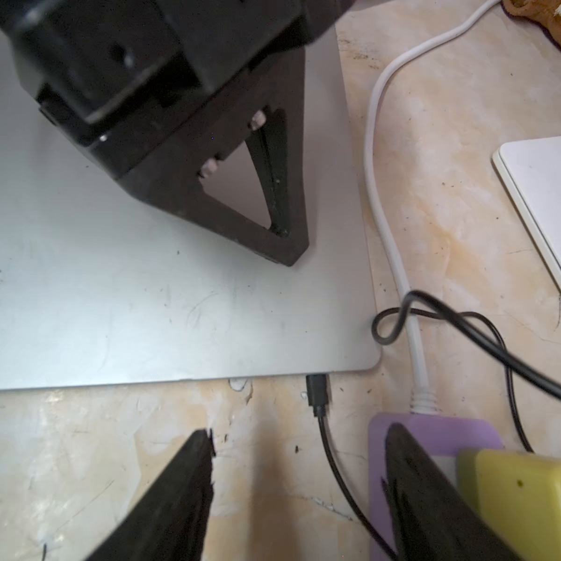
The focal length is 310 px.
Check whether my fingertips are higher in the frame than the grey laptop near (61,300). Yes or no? No.
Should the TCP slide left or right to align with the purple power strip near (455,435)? Right.
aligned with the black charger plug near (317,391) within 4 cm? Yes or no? Yes.
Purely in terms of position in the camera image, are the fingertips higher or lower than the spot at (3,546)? Higher.
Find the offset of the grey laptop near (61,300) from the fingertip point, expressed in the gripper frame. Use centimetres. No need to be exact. Left: 10 cm, up: 2 cm, forward: 5 cm.
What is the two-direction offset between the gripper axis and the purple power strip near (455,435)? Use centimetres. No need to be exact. Right: 7 cm, down: 3 cm.
